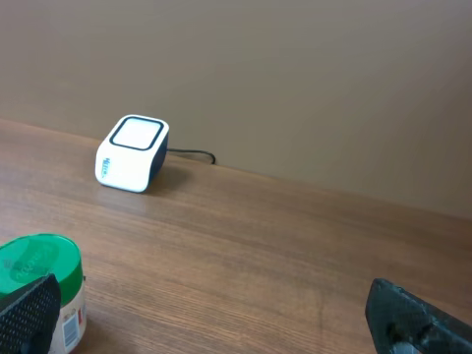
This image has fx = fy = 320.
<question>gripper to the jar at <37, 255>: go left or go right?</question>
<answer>Left.</answer>
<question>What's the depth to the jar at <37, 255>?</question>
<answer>9.3 in.</answer>
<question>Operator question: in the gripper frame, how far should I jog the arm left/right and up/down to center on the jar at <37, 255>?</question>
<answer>Left by 5.2 in, down by 3.2 in.</answer>
